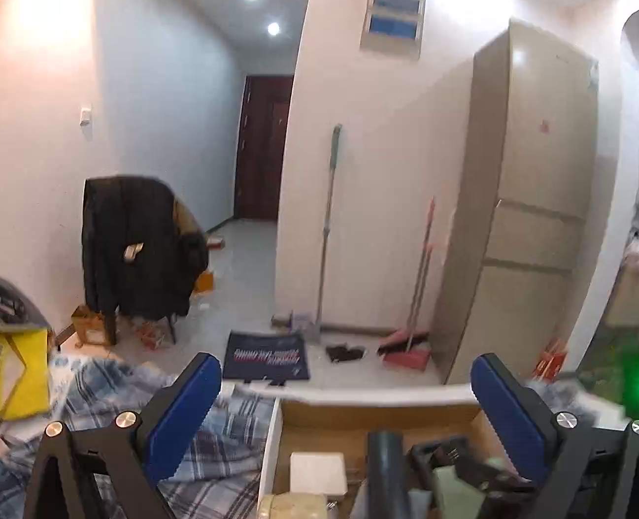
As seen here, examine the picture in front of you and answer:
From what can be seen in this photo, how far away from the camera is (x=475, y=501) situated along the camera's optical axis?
0.163m

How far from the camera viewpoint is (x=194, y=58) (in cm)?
233.3

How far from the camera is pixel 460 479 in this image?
139 mm

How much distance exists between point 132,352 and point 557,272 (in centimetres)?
218.8

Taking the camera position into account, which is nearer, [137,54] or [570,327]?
[570,327]

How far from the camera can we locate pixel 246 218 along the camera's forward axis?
174.24 inches

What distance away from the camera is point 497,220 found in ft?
3.434

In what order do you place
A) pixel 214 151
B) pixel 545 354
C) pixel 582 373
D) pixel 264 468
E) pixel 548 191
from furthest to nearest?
pixel 214 151, pixel 582 373, pixel 545 354, pixel 548 191, pixel 264 468

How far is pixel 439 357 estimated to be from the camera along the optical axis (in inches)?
58.18

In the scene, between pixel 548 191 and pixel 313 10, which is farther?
pixel 313 10

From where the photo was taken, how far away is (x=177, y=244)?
1.264 meters

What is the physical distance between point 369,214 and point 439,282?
559 millimetres

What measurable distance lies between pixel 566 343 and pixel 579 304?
0.242m

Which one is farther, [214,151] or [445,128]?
[214,151]

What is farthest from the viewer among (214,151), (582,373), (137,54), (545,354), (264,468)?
(214,151)

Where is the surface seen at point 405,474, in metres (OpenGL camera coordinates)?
(0.071, -0.189, -0.209)

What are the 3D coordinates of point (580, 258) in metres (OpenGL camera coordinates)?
(1.442, 0.019, -1.224)

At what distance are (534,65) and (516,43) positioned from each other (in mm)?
120

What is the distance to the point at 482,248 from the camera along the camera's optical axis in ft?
3.707

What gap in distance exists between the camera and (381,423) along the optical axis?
0.289m

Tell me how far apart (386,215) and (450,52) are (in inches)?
39.68

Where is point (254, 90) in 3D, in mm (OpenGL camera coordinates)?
(-966, 2403, -3787)

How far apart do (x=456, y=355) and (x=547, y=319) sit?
509 mm
